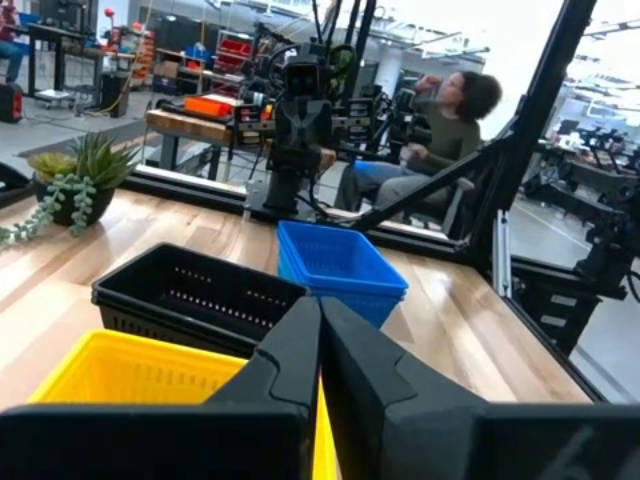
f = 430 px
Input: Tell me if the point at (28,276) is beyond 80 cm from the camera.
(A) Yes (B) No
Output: (B) No
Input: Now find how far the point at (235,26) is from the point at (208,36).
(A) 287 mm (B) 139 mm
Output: (A) 287 mm
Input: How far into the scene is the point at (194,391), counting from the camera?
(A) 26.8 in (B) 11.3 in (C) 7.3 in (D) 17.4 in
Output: (B) 11.3 in
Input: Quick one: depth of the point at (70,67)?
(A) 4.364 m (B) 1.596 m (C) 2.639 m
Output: (A) 4.364 m
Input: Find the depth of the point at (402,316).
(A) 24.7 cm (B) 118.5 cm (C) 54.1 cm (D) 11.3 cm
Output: (C) 54.1 cm
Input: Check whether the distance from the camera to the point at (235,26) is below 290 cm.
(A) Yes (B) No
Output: (B) No
